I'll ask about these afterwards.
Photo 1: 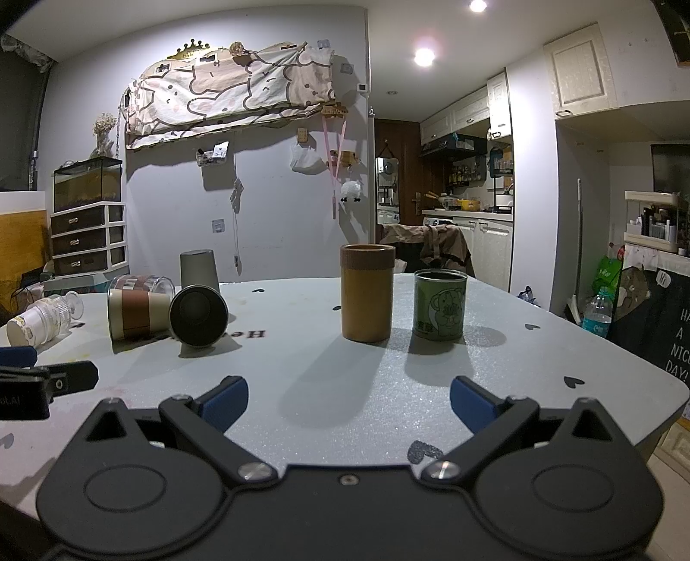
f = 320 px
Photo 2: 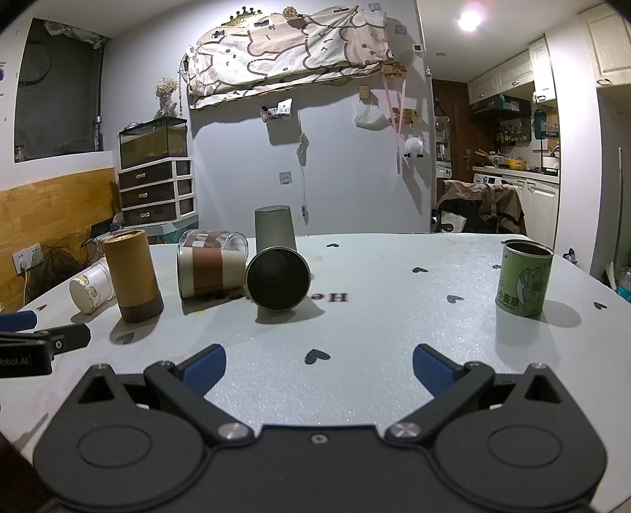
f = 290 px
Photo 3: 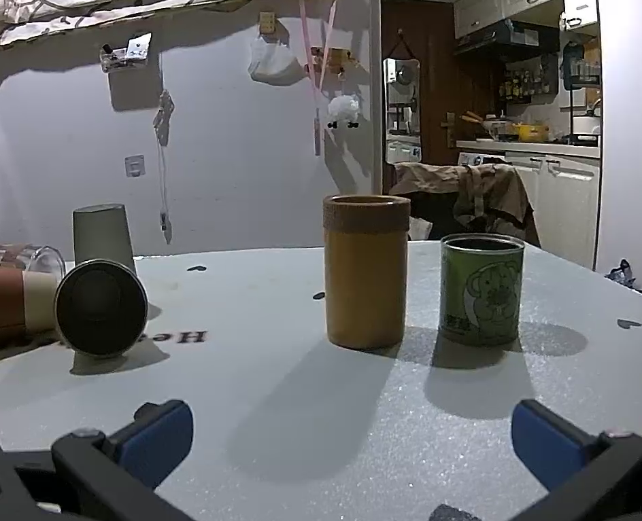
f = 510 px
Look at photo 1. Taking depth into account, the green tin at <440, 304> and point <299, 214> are 105.1 centimetres apart.
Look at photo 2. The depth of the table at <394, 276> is 46.2 centimetres.
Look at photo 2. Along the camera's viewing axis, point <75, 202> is 103.9 centimetres out.
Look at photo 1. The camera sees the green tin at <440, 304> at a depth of 40.5 centimetres.
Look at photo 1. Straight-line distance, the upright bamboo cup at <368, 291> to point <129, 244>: 135.0 centimetres.
